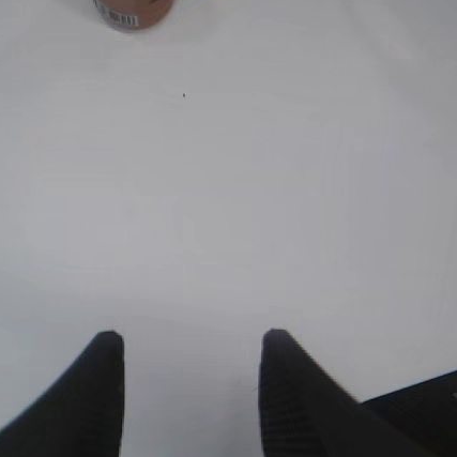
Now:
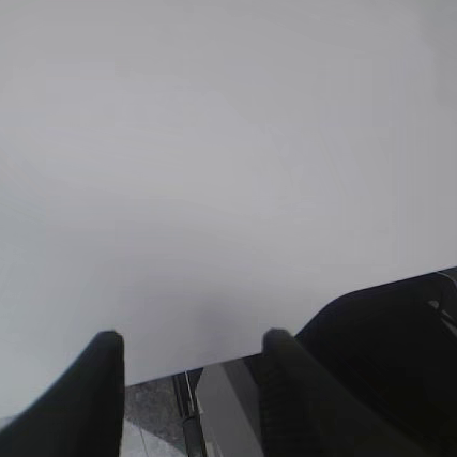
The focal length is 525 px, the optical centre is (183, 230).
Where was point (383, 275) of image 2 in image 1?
[394, 383]
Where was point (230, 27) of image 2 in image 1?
[222, 162]
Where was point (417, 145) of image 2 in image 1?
[408, 254]
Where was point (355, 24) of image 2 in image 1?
[335, 150]
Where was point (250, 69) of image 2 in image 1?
[244, 196]
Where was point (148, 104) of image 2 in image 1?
[152, 235]
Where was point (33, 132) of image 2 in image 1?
[48, 268]
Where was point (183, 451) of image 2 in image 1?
out of view
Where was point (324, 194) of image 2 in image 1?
[326, 306]
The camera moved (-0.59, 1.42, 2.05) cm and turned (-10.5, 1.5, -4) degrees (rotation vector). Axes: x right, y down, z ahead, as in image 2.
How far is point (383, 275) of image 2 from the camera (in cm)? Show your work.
In image 1: (394, 383)
Lens distortion: small
Corrected for the turn = (394, 383) rotated by (10.5, -1.5, 4) degrees = (363, 295)
Disparity in x = 363 − 383 = -20 px
Pixels from centre = 363 − 183 = 180 px
Depth = (focal length × move right − pixels from centre × move ahead) ÷ disparity = (525 × (-0.59) − 180 × 2.05) ÷ (-20) = (-309.75 − 369) ÷ (-20) = -678.75 ÷ (-20) = 33.9 cm
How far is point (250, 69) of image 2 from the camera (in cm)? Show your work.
In image 1: (244, 196)
Lens distortion: small
Corrected for the turn = (244, 196) rotated by (10.5, -1.5, 4) degrees = (237, 101)
Disparity in y = 101 − 69 = 32 px
Pixels from centre = 101 − 230 = -129 px
Depth = (focal length × move down − pixels from centre × move ahead) ÷ disparity = (525 × 1.42 − (-129) × 2.05) ÷ 32 = (745.5 − (-264.45)) ÷ 32 = 1009.95 ÷ 32 = 31.6 cm
